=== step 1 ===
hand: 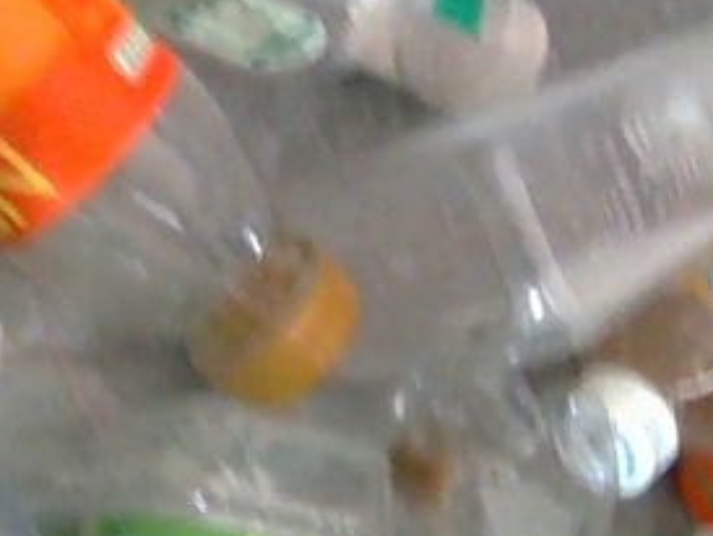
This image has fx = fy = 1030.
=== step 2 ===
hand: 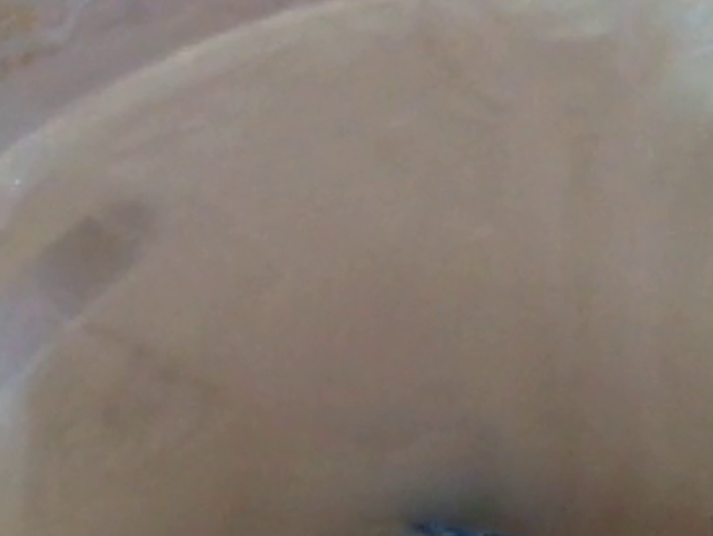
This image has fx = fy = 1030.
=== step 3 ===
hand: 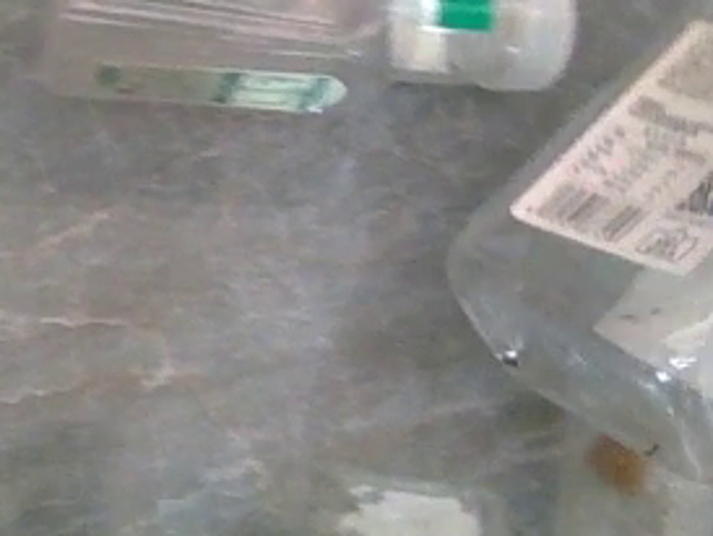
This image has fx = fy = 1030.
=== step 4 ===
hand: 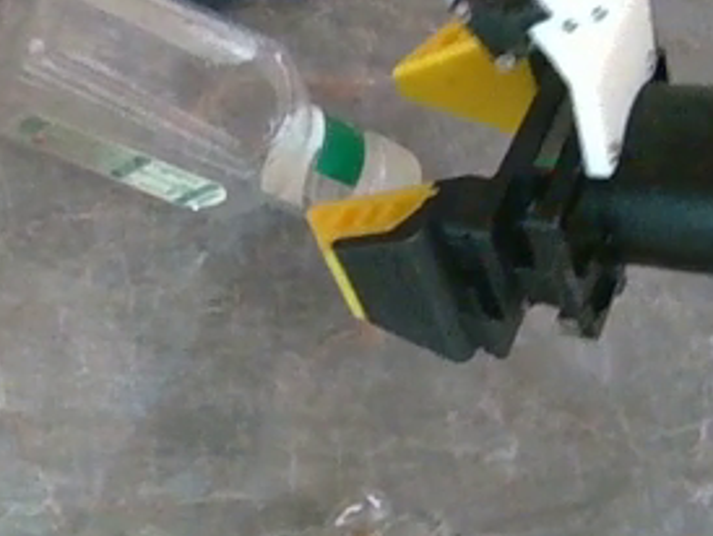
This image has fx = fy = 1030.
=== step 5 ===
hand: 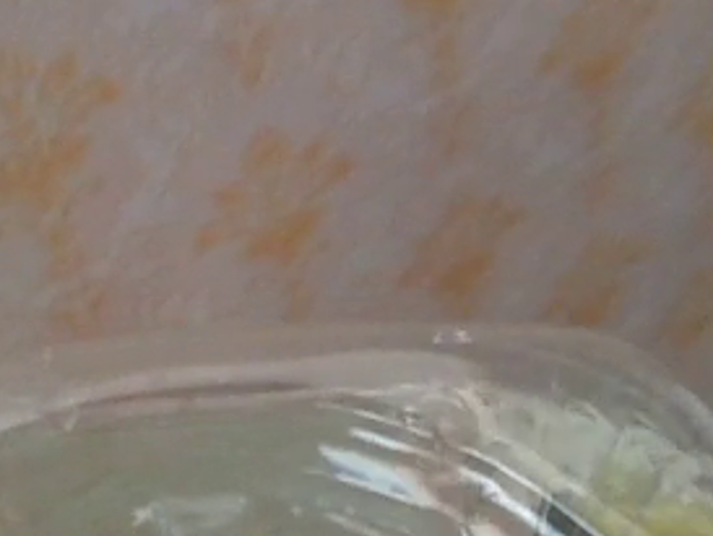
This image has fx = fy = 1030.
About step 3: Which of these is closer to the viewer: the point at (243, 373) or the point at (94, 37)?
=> The point at (94, 37)
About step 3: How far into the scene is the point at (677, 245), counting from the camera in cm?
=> Approximately 25.5 centimeters
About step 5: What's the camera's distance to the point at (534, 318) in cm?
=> Approximately 44.5 centimeters
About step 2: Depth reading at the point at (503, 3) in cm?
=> Approximately 20.2 centimeters
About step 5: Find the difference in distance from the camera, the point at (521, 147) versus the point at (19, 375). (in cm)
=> Approximately 9.3 centimeters
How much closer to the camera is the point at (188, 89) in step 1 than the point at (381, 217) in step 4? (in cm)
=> 10.1 centimeters
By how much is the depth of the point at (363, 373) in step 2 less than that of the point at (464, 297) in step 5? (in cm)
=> 11.7 centimeters
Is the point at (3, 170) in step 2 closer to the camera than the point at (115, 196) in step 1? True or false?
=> True
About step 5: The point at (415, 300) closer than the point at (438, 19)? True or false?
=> False
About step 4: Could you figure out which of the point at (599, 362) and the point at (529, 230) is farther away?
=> The point at (599, 362)
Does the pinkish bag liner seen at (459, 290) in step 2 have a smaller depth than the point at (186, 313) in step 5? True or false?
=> True
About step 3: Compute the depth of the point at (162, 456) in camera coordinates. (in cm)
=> Approximately 30.8 centimeters
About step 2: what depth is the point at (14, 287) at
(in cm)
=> Approximately 18.7 centimeters
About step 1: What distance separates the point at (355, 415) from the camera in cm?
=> Approximately 29.0 centimeters
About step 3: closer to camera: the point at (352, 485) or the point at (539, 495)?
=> The point at (352, 485)
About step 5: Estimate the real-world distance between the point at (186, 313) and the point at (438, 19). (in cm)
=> Approximately 12.4 centimeters
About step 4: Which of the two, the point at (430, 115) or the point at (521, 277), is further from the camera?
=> The point at (430, 115)
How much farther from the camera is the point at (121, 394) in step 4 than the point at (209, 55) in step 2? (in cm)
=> 16.4 centimeters
